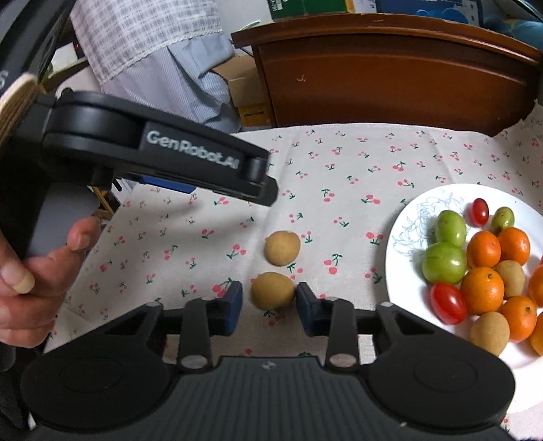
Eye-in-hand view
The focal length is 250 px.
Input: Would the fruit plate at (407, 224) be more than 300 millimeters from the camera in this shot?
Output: no
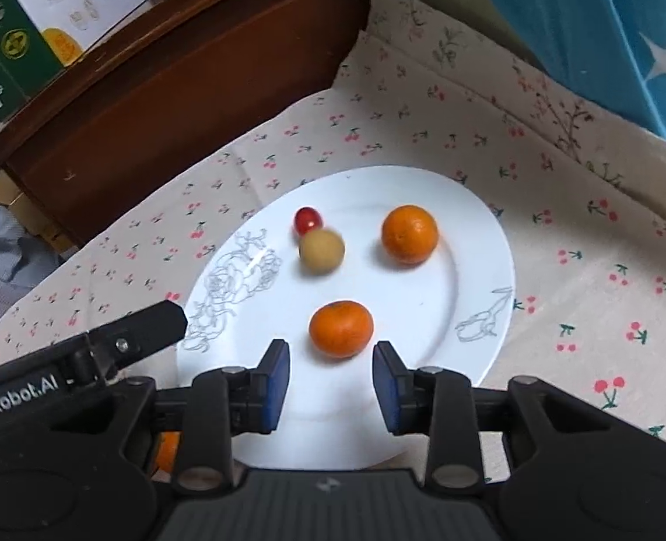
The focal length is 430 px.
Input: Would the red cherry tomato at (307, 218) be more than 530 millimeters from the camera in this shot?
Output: no
